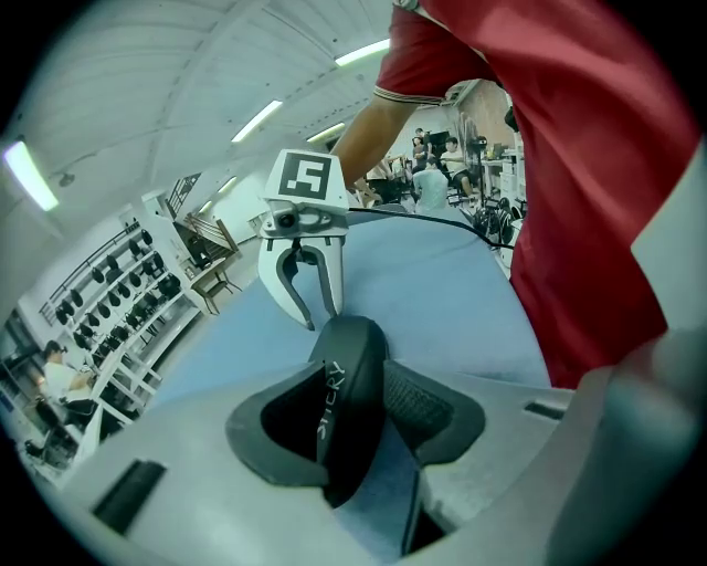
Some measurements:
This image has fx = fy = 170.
I need to know which is nearer the camera, pixel column 254, row 401 or the case at column 351, row 380. -> pixel column 254, row 401
Tell me if pixel column 444, row 404 is farther away than pixel column 229, row 282. Answer yes or no. -> no
What is the depth value of pixel column 409, row 145? Report lengths in centimetres. -> roughly 400.4 cm
Looking at this photo, is pixel column 243, row 273 or pixel column 417, row 339 farther from where the picture was taken? -> pixel column 243, row 273
what depth is pixel column 275, row 265 at
Report lengths in centimetres. -> roughly 17.1 cm
How far apart, point to point, are the case at column 351, row 380 and pixel column 254, row 401? Report lengths in centimetres. -> roughly 6.6 cm
